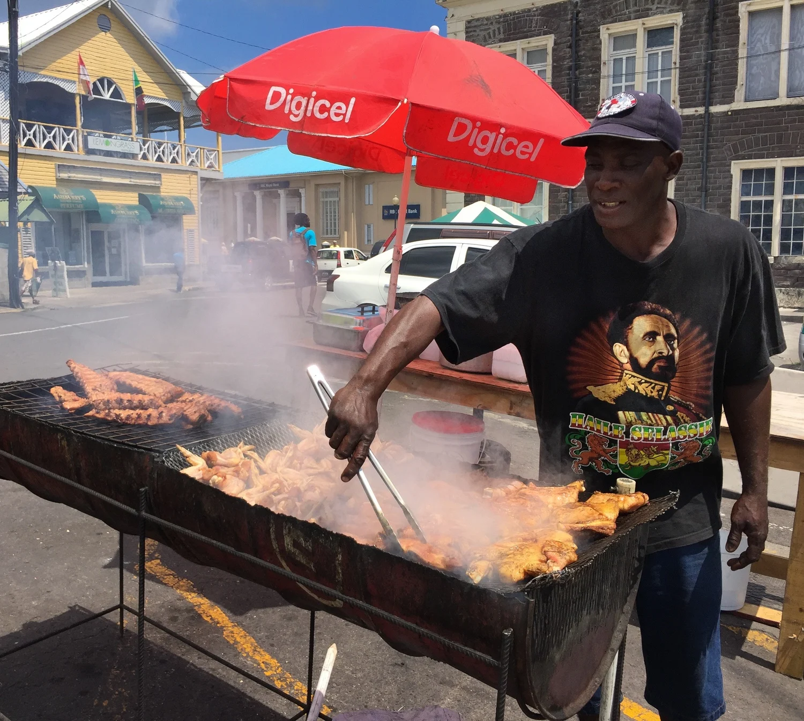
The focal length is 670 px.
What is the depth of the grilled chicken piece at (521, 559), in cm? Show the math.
Opposite edges: (466, 573), (575, 544)
True span ~ 30.7 cm
Span in pixels = sqrt((575 - 466)**2 + (573 - 544)**2) = 113 px
Depth = focal length * true span / span in pixels = 670 * 30.7 / 113 = 182.0 cm
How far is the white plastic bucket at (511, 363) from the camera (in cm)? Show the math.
Opposite edges: (510, 343), (510, 380)
True span ~ 25.6 cm
Span in pixels = 380 - 343 = 37 px
Depth = focal length * true span / span in pixels = 670 * 25.6 / 37 = 463.6 cm
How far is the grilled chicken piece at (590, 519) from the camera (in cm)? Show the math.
Opposite edges: (555, 513), (618, 513)
True span ~ 18.9 cm
Span in pixels = 618 - 555 = 63 px
Depth = focal length * true span / span in pixels = 670 * 18.9 / 63 = 201.0 cm
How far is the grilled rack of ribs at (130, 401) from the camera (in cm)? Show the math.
Opposite edges: (90, 401), (162, 401)
True span ~ 37.9 cm
Span in pixels = 162 - 90 = 72 px
Depth = focal length * true span / span in pixels = 670 * 37.9 / 72 = 352.7 cm
